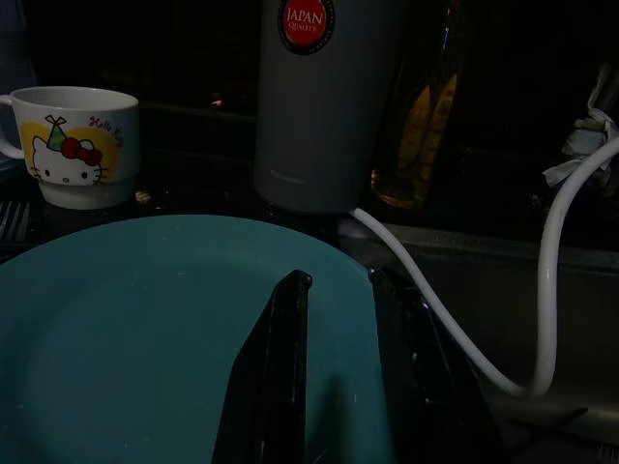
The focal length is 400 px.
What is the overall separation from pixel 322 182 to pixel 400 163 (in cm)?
10.2

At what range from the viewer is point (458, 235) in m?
0.427

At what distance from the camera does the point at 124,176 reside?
31.9 centimetres

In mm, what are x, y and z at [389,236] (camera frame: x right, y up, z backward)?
(75, -6, -391)

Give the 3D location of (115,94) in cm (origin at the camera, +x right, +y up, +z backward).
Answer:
(-17.1, 11.8, -33.9)

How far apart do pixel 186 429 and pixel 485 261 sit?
355mm

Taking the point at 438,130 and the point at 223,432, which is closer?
the point at 223,432

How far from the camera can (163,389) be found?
6.99 inches

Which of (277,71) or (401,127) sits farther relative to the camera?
(401,127)

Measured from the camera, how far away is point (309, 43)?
0.996 feet

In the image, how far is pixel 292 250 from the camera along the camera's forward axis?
274mm

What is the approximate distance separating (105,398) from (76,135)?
20.0 centimetres

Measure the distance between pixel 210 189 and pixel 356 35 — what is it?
19.4cm

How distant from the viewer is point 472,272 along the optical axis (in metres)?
0.422

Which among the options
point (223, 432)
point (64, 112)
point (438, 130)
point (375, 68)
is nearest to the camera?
point (223, 432)

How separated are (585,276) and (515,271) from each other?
0.084 meters

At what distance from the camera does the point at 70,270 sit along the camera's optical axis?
0.223m

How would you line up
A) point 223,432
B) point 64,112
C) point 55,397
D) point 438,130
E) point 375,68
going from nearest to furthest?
point 223,432
point 55,397
point 64,112
point 375,68
point 438,130

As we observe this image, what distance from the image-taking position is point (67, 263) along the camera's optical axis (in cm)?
22.6

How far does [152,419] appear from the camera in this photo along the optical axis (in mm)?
163

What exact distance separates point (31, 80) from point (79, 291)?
0.259m

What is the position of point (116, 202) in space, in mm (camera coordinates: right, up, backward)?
(-163, 23, -324)

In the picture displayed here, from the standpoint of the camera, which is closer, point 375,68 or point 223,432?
point 223,432
